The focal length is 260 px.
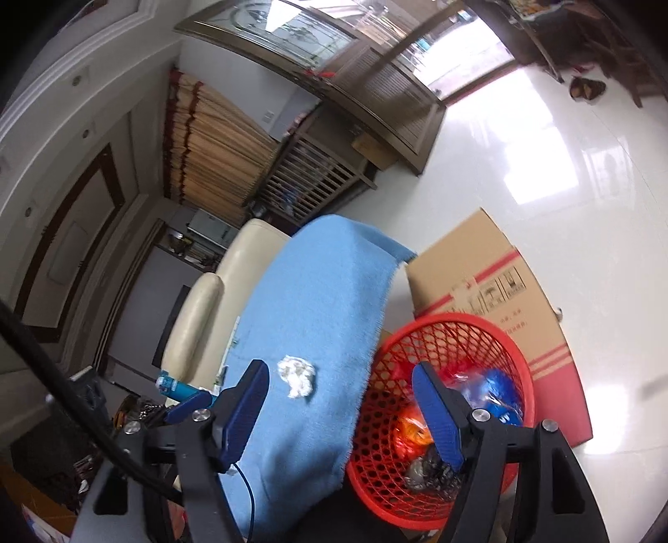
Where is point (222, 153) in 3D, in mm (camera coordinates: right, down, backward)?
(-1607, -1956, -2898)

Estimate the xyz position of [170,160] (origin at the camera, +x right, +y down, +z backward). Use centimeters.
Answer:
(-276.2, -220.8, -313.8)

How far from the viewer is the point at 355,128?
78.75 inches

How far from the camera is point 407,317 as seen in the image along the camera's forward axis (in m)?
0.525

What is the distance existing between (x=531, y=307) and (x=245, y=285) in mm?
1079

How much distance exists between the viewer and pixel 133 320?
11.910ft

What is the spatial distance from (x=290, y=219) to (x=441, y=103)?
2095 mm

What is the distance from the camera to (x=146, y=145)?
2542 millimetres

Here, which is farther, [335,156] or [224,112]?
[224,112]

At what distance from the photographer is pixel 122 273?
3.576 meters

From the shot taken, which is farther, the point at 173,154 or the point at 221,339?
the point at 173,154

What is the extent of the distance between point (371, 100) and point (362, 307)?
1.653 meters

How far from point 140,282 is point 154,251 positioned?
0.672 meters

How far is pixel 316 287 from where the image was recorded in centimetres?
49.5

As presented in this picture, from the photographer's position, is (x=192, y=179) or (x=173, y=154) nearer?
(x=173, y=154)

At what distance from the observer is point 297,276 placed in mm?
624

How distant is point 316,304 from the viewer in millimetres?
456
